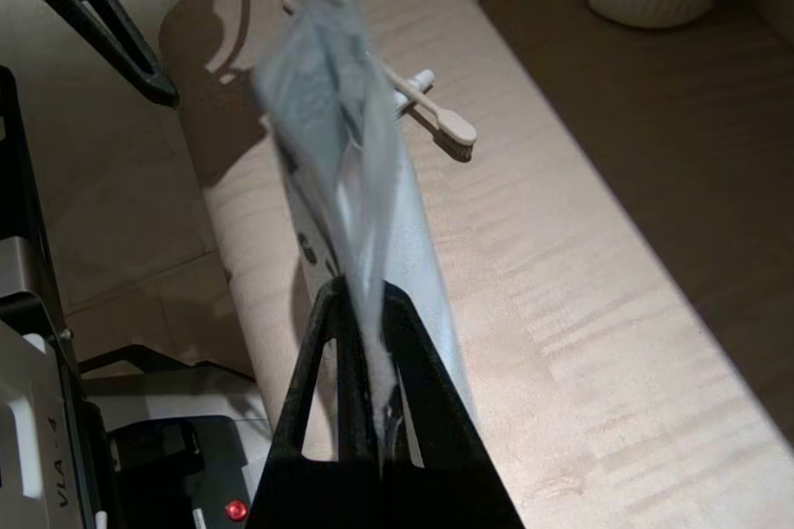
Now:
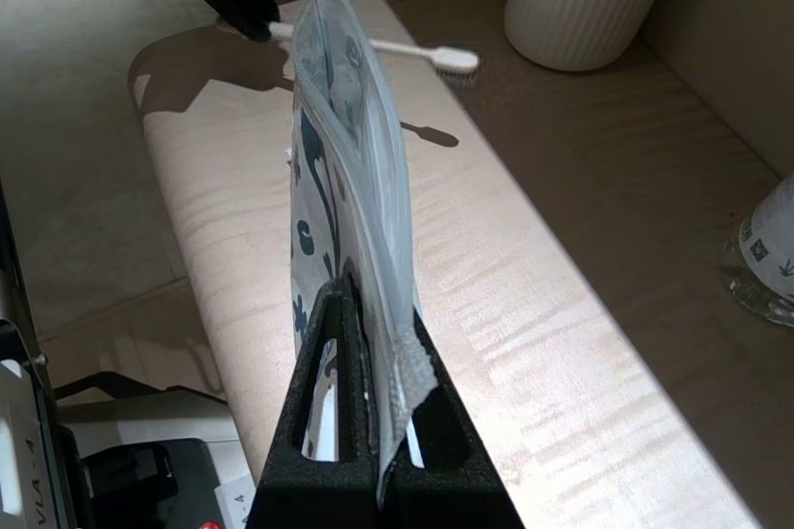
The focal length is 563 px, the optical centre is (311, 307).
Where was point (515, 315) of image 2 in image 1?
[580, 303]
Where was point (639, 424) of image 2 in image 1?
[723, 431]
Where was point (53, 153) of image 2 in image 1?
[86, 121]
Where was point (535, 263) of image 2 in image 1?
[605, 244]
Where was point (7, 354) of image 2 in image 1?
[30, 328]
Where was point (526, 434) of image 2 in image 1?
[590, 437]
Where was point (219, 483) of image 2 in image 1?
[246, 462]
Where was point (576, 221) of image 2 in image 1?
[653, 198]
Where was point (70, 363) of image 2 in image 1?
[99, 336]
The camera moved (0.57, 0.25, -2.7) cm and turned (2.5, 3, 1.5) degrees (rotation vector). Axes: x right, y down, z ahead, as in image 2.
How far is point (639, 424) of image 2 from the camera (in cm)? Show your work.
Match in image 1: (723, 431)
Lens distortion: small
Corrected for the turn = (723, 431) rotated by (-2.5, -3, -1.5) degrees = (686, 442)
Disparity in x = 686 - 639 = 47 px
Pixels from centre = 686 - 311 = 375 px
Depth = (focal length * move right - pixels from centre * move ahead) / disparity = (563 * 0.57 - 375 * (-2.7)) / 47 = (320.91 - (-1012.5)) / 47 = 1333.41 / 47 = 28.4 cm
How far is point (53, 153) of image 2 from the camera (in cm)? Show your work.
Match in image 1: (86, 121)
Lens distortion: small
Corrected for the turn = (86, 121) rotated by (-2.5, -3, -1.5) degrees = (50, 150)
Disparity in x = 50 - 53 = -3 px, too small to triangulate
Estimated depth ≈ 139.0 cm
